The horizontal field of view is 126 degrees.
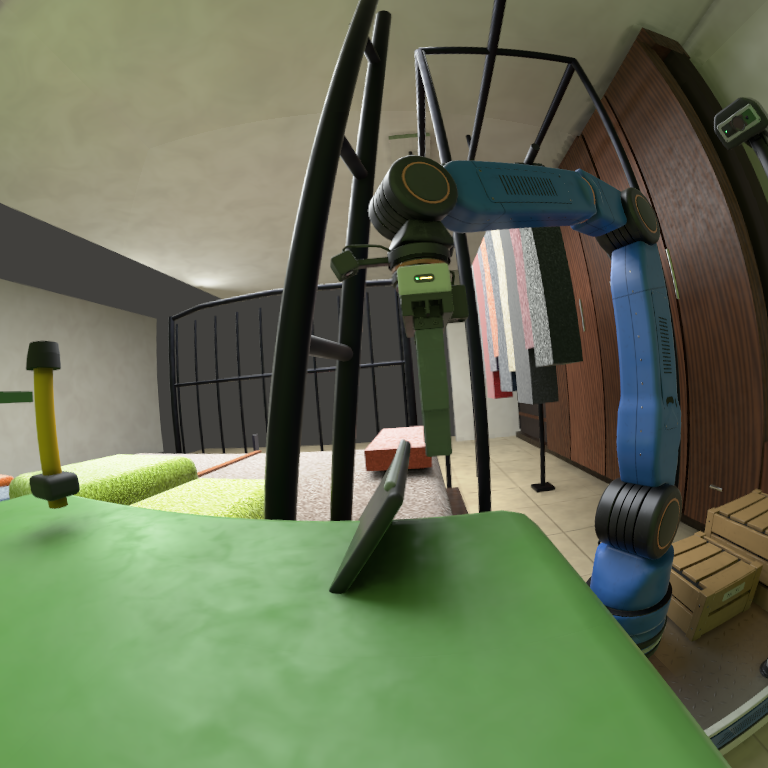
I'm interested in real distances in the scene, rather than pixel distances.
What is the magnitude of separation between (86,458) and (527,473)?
19.998 feet

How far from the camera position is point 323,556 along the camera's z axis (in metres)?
0.19

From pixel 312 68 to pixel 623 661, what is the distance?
7.592 ft

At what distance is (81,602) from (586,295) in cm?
280.4

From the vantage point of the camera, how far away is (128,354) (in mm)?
5194

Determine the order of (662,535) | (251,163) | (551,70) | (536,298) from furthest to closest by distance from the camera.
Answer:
(251,163) → (551,70) → (536,298) → (662,535)

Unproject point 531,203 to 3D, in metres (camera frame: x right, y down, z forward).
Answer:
(0.196, -0.240, 0.391)

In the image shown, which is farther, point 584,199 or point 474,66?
point 474,66

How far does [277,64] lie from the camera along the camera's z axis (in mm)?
1275

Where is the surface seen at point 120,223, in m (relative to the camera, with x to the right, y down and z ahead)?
(-2.573, -1.567, 2.459)

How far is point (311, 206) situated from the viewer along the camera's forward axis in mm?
412

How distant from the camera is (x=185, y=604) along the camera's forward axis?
0.13 m

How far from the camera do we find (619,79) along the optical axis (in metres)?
1.07

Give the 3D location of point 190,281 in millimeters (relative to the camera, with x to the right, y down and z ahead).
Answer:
(-2845, -1507, 4426)

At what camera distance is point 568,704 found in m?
0.06

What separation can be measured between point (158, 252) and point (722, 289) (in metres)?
4.83

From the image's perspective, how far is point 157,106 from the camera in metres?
1.31

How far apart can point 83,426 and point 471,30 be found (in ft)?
21.13

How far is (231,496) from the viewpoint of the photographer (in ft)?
2.18

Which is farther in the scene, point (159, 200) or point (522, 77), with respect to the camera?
point (159, 200)

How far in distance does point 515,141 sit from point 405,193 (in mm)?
2639

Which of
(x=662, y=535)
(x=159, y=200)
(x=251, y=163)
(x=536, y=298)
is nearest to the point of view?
(x=662, y=535)

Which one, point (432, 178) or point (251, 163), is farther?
point (251, 163)
